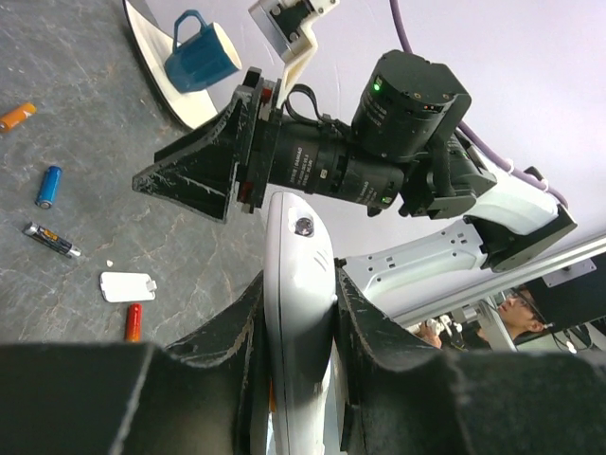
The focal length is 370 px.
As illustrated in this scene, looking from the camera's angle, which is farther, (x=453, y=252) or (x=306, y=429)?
(x=453, y=252)

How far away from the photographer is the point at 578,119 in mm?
723

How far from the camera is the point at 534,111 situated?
2.384 feet

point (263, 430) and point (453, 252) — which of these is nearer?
point (263, 430)

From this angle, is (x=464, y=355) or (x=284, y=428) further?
(x=284, y=428)

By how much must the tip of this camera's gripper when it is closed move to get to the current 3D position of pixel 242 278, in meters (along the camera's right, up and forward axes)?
(-0.101, -0.058, 0.432)

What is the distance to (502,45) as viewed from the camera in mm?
700

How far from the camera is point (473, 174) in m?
0.31

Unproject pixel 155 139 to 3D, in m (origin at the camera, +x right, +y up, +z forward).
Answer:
(-0.213, 0.123, 0.513)

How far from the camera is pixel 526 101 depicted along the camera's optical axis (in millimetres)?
723

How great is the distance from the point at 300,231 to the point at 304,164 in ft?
0.61

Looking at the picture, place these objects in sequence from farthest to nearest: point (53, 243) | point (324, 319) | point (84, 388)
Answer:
point (53, 243)
point (324, 319)
point (84, 388)

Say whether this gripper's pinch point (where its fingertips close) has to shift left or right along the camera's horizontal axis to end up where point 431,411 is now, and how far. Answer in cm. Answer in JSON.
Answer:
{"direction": "right", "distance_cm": 1.7}

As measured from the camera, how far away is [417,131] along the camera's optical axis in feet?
0.81

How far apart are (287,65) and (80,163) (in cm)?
24.0

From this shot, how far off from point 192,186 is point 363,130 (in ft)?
0.44

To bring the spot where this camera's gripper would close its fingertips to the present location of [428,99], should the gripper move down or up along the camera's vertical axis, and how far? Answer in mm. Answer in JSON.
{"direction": "up", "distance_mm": 99}

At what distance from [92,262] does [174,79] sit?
419 millimetres

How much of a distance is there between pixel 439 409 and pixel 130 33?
2.295ft

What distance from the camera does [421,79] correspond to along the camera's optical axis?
23.7 cm

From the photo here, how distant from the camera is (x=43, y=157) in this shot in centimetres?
31.9

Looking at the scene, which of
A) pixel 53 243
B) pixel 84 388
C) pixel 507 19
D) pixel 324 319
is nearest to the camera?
pixel 84 388

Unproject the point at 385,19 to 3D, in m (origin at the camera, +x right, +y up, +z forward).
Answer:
(0.148, 0.403, 0.710)

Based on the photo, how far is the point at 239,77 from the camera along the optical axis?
2.487 ft

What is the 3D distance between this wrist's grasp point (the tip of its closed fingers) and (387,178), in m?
0.16

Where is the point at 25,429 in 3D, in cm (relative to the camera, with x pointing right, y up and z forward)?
(-2.3, -1.6, 2.9)

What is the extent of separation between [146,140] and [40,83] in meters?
0.14
